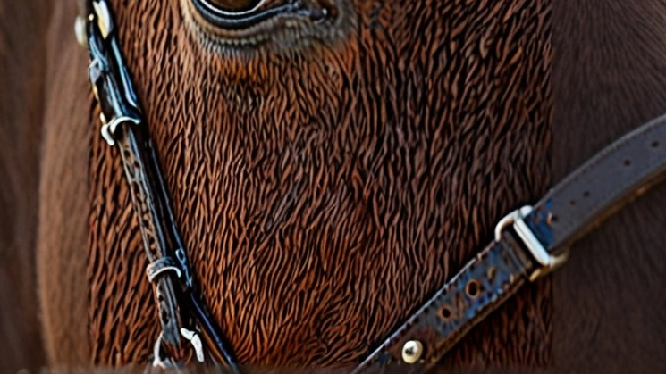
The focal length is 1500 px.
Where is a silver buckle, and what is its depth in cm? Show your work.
Position in the image: (530, 241)
Endpoints: (505, 215), (554, 269)
Size in pixels = sqrt((554 - 505)^2 + (269 - 215)^2) = 73 px
Physical size ≈ 3.0 cm
Depth = focal length * physical size / size in pixels = 1500 * 3.0 / 73 = 61.6 cm
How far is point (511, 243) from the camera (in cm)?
62.0
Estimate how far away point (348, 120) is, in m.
0.659
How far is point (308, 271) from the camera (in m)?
0.662
